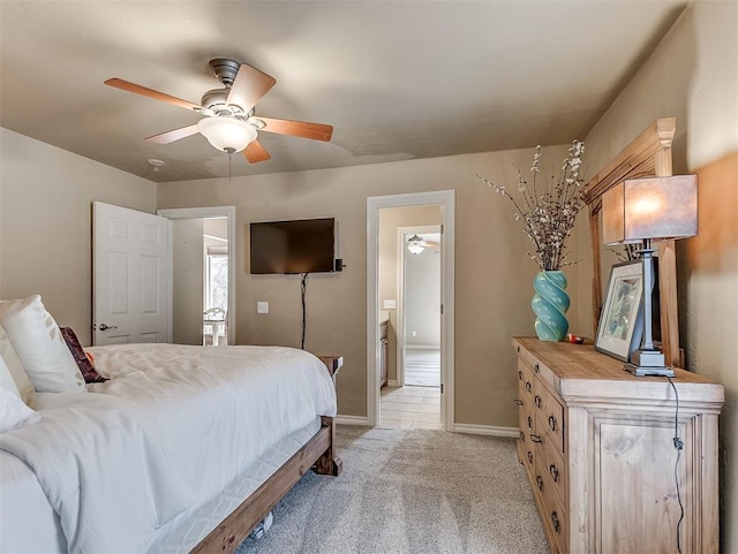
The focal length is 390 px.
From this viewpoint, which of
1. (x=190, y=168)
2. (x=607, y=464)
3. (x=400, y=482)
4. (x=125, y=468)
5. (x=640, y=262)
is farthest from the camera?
(x=190, y=168)

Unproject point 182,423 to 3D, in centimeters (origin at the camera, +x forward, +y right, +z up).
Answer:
(133, -63, -50)

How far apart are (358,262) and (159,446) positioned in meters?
2.61

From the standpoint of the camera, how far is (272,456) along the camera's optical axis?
75.1 inches

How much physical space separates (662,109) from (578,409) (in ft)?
4.76

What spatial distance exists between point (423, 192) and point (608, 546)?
2.75m

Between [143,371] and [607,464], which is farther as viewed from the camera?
[143,371]

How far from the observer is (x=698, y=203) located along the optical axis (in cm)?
144

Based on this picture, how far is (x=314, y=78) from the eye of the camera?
2154 millimetres

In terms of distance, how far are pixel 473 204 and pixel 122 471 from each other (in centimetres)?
304

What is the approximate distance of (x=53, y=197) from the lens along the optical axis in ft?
10.4

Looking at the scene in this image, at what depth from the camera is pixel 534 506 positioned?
219 centimetres

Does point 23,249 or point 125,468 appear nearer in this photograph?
point 125,468

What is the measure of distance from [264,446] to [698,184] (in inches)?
80.3

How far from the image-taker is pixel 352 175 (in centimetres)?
370

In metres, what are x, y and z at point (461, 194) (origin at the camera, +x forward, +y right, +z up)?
(3.42, 0.81, 0.73)

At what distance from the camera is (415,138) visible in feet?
9.88

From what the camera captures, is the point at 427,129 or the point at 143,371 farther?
the point at 427,129

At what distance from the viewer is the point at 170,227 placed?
13.8 feet

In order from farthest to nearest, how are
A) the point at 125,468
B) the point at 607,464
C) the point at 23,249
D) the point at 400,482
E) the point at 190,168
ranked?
1. the point at 190,168
2. the point at 23,249
3. the point at 400,482
4. the point at 607,464
5. the point at 125,468

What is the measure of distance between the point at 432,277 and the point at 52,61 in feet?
23.2

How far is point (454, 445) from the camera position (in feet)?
10.1

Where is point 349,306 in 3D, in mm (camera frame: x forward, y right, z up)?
(3691, -180, -284)
